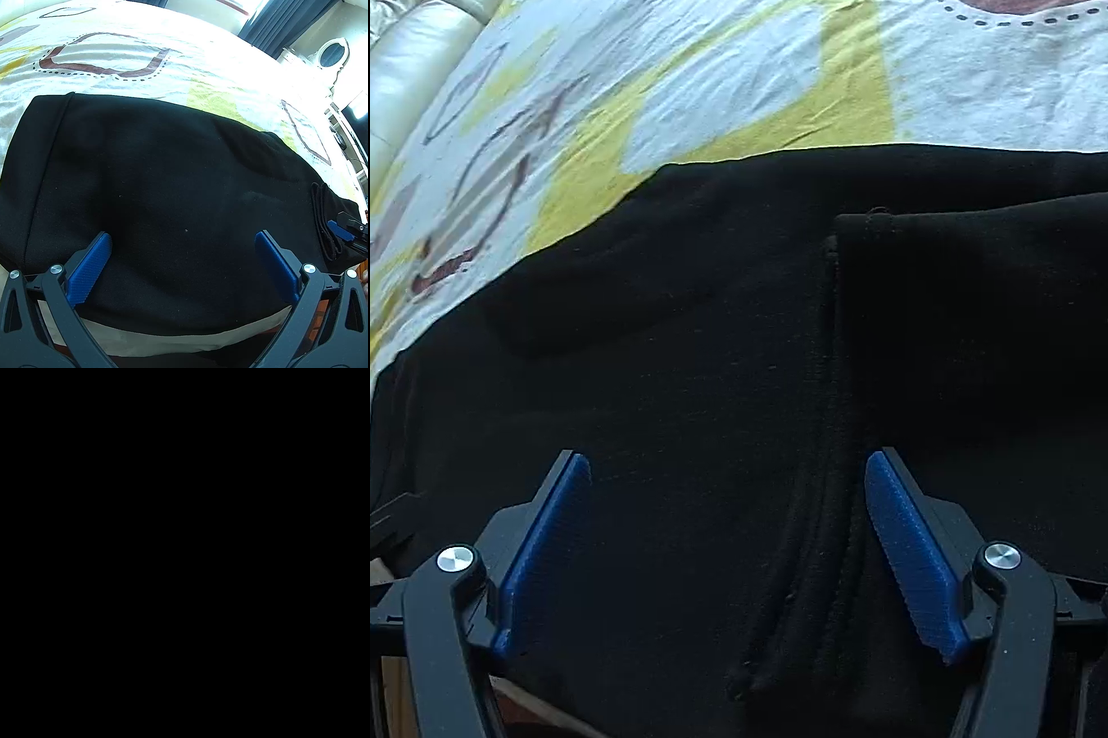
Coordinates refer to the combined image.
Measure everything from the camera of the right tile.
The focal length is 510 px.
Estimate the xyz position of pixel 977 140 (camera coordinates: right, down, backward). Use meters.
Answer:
(0.094, -0.087, -0.165)

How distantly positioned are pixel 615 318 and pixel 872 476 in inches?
5.48

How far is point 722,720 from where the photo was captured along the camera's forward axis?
4.93 inches

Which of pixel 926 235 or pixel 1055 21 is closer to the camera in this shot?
pixel 926 235

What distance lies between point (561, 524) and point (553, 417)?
13.1 centimetres

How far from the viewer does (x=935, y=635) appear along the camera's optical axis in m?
0.069

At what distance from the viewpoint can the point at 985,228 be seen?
11.9cm

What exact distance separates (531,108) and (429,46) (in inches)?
43.16

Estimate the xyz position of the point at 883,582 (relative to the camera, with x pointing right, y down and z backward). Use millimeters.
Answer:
(39, 58, -123)

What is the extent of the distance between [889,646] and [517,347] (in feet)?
0.730

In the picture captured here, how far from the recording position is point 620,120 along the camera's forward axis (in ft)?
1.061

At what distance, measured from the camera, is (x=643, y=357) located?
0.200 metres

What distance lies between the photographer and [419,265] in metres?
0.492

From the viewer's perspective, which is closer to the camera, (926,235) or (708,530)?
(926,235)

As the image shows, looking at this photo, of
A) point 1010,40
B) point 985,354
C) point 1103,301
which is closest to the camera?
point 1103,301

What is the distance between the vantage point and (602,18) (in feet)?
1.606

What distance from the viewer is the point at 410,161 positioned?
2.834 feet
